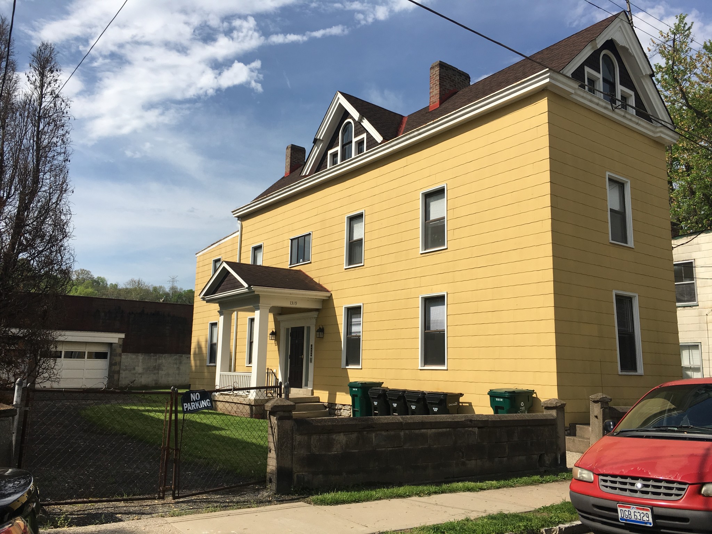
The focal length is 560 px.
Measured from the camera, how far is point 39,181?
558 inches

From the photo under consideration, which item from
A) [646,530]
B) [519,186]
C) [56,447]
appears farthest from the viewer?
[519,186]

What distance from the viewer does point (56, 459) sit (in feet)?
33.3

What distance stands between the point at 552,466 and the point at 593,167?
7.50 metres

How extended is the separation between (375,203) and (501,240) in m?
5.10

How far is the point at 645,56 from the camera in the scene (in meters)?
15.9

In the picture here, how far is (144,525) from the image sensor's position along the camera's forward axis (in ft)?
19.9

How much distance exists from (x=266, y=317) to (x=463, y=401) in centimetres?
702

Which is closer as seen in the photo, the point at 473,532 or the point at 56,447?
the point at 473,532

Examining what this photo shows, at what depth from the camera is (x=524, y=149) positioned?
526 inches

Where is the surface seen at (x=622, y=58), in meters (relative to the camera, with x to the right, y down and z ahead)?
(7.50, -5.89, 15.91)

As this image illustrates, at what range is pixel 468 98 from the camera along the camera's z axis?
16703 mm

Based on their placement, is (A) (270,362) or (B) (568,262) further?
(A) (270,362)

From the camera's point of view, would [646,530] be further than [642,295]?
No

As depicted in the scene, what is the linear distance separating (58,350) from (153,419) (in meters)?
18.7

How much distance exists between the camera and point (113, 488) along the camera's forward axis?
26.6 ft

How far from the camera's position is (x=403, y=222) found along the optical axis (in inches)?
647

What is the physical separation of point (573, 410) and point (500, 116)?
282 inches

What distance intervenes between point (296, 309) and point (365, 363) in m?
4.16

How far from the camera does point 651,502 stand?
5.17 m

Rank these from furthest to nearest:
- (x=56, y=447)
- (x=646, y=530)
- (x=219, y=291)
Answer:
(x=219, y=291), (x=56, y=447), (x=646, y=530)

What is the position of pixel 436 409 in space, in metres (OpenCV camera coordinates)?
(1.95, 3.43, 13.64)

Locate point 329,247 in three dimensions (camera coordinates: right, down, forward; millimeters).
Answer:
(-905, -668, 19203)
